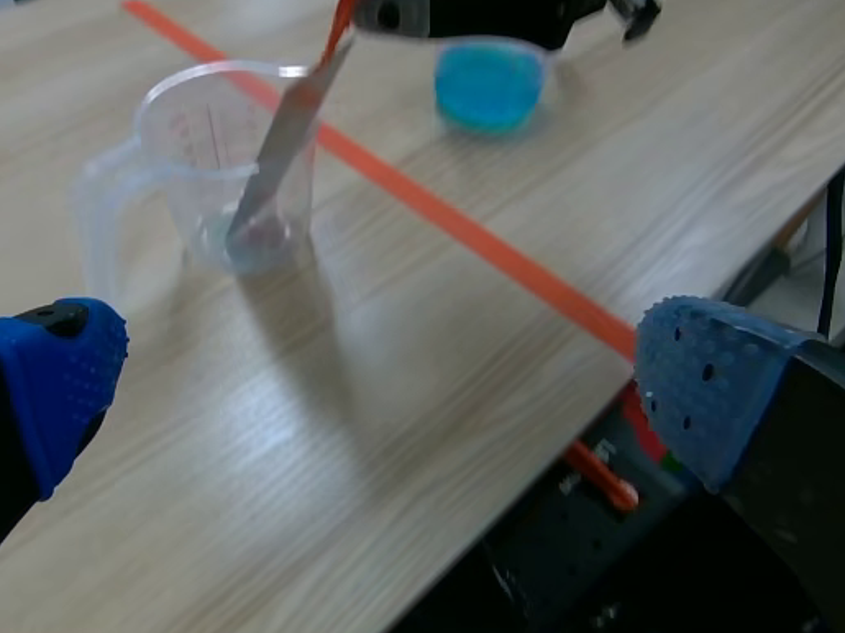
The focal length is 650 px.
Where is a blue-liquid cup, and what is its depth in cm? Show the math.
Location: (491, 81)
Edges: (435, 85), (543, 85)
Apparent size = 543 - 435 = 108 px
Actual size ≈ 7.3 cm
Depth = focal length × actual size / apparent size = 650 × 7.3 / 108 = 43.9 cm
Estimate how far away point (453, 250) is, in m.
0.38
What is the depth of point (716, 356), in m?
0.09
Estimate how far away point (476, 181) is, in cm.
41.8
